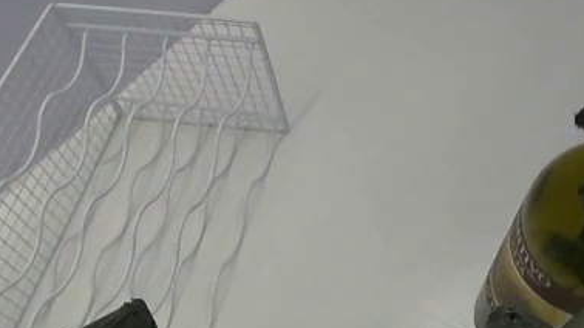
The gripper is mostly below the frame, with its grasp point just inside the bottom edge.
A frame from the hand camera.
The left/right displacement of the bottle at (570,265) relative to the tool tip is 0.105 m right.
